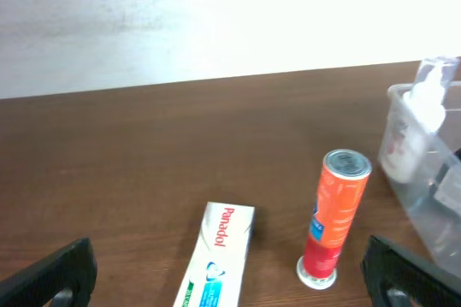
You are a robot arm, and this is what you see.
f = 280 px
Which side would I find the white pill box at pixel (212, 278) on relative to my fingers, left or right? Left
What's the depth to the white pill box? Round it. 23 cm
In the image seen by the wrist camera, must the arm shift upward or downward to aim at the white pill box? Down
